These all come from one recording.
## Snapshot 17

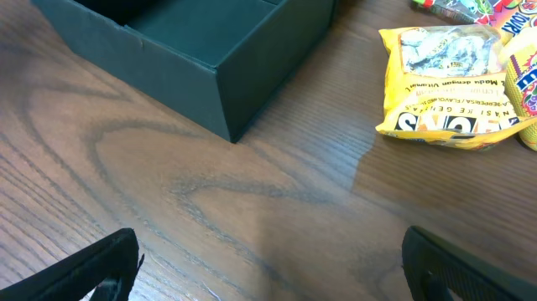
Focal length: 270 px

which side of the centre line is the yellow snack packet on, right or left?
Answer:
Right
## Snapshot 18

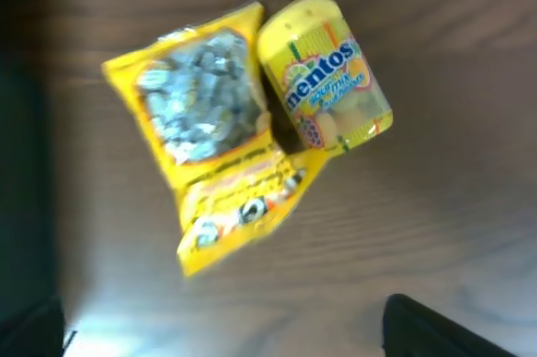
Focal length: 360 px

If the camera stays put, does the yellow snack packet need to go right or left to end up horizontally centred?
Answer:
Right
